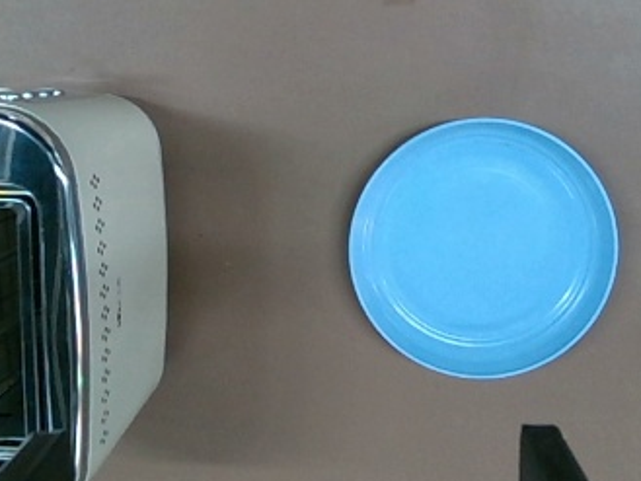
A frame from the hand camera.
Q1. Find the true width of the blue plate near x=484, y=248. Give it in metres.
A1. 0.199

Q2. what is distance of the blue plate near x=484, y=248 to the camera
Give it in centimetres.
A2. 57.8

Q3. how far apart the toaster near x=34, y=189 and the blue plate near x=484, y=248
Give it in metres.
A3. 0.327

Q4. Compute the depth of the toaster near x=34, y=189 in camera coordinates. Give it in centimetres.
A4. 40.3

